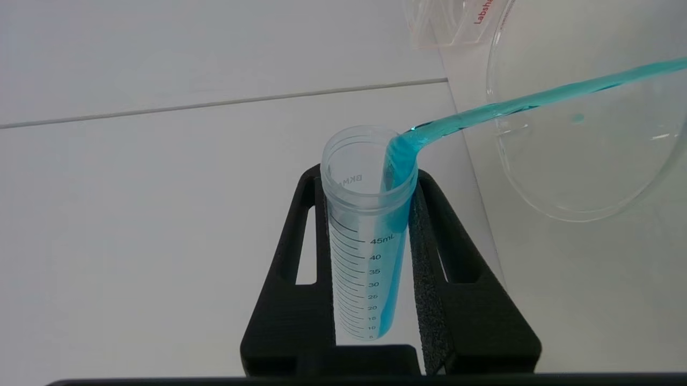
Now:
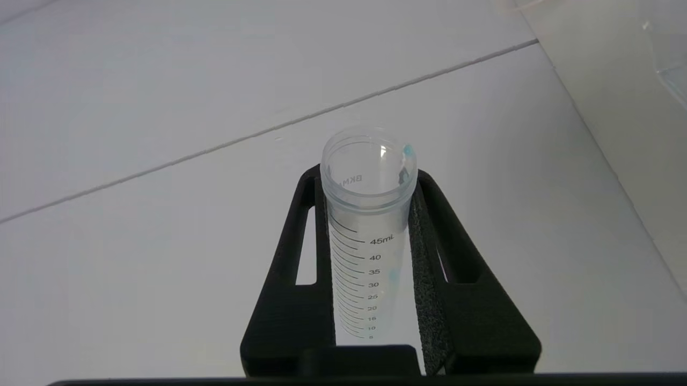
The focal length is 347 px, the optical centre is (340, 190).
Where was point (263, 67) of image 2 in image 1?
[182, 41]
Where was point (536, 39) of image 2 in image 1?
[446, 78]
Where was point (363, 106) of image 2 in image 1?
[279, 105]
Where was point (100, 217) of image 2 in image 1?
out of view
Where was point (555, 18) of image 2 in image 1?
[463, 64]
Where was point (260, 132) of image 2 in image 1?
[165, 108]
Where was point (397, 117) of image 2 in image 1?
[311, 123]
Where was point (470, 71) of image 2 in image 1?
[386, 94]
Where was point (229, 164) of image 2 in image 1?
[123, 136]
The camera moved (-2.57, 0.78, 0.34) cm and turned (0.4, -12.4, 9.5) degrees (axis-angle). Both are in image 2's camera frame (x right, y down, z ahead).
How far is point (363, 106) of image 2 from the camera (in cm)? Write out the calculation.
Same point in image 1: (279, 105)
Lens distortion: small
With the camera's turn undone = (279, 105) rotated by (-0.4, 12.4, -9.5) degrees = (342, 114)
Disparity in x = 342 − 363 = -21 px
Pixels from centre = 342 − 340 = 2 px
Depth = (focal length × move right − pixels from centre × move ahead) ÷ disparity = (347 × (-2.57) − 2 × 0.34) ÷ (-21) = (-891.79 − 0.68) ÷ (-21) = -892.47 ÷ (-21) = 42.5 cm
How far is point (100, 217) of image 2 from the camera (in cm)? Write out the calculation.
Same point in image 1: out of view, so can't triangulate
Depth by eye ≈ 46.3 cm
